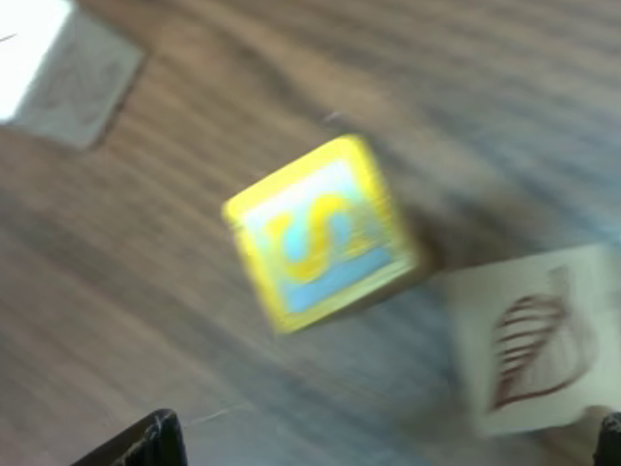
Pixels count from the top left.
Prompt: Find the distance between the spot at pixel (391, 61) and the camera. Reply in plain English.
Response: I'd say 0.141 m.

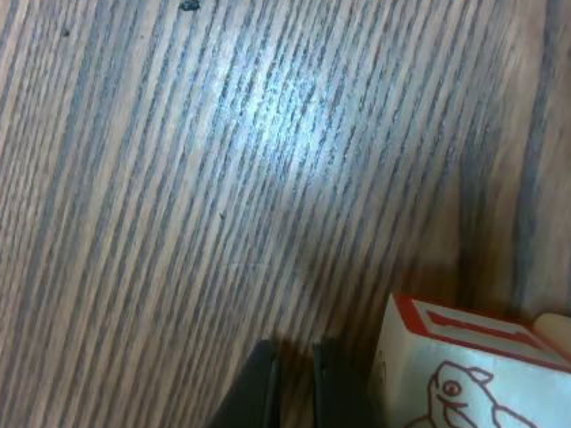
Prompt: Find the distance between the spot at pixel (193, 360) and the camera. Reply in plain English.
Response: I'd say 0.104 m.

